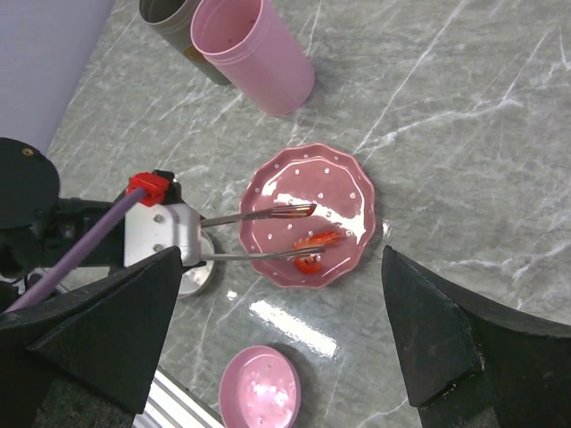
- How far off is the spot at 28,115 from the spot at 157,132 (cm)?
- It's about 36.0cm.
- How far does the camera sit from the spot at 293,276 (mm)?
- Depth: 459mm.
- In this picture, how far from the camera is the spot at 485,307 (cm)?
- It's roughly 8.4cm from the lens.
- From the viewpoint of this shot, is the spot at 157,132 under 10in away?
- no
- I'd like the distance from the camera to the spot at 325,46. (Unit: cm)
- Roughly 53.2cm.
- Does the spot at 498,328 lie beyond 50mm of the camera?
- yes
